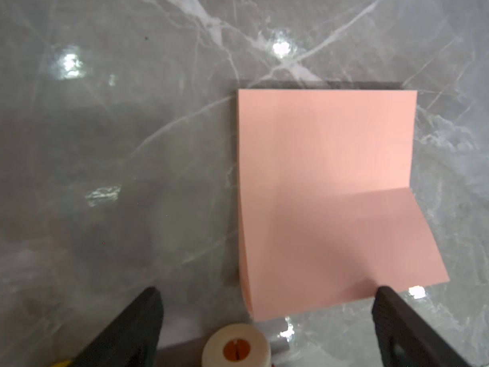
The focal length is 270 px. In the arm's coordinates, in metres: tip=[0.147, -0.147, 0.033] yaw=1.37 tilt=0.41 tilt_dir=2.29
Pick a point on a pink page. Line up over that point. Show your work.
Pink page: at (303, 189)
Going straight down, the gripper lands at: (269, 301)
Offset right in the image ≈ 0.018 m
Offset up in the image ≈ 0.033 m
Image right, in the arm's axes = (cos(yaw), sin(yaw)) = (cos(1.37), sin(1.37)) = (0.199, 0.980)
Image up, in the arm's axes = (-sin(yaw), cos(yaw)) = (-0.980, 0.199)
Move = offset right × image right + offset up × image up = 0.018 × (0.199, 0.980) + 0.033 × (-0.980, 0.199) = (-0.029, 0.024) m
Goal = tip + move = (0.147, -0.147) + (-0.029, 0.024) = (0.118, -0.123) m
Distance to move = √((-0.029)² + 0.024²) = 0.038 m
Lined up before moving (within 0.02 m)? 0.038 ≥ 0.02, so no
